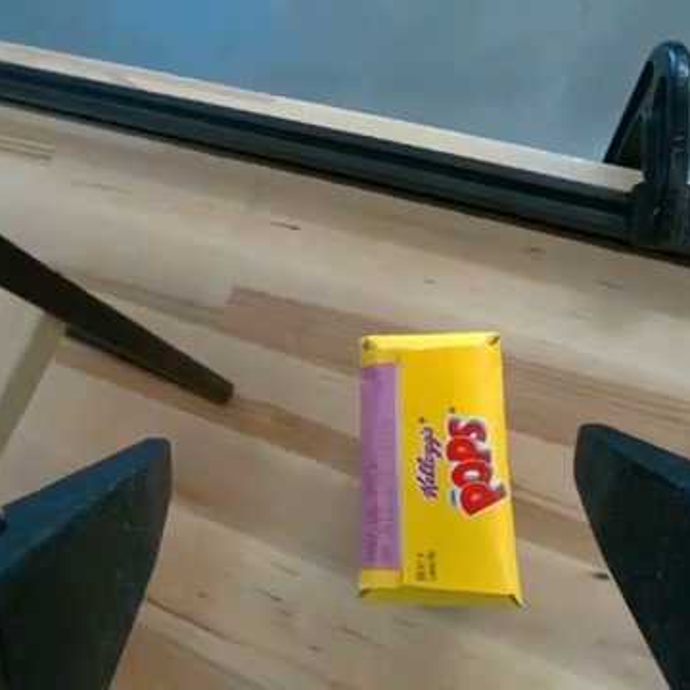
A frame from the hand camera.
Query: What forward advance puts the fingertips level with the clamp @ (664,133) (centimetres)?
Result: 18.7 cm.
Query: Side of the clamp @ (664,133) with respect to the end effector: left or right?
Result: Looks like right.
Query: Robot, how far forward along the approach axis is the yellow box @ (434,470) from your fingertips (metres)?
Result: That'd be 0.046 m.
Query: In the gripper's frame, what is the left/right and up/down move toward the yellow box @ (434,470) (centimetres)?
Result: Shift 2.2 cm to the right and 3.3 cm down.
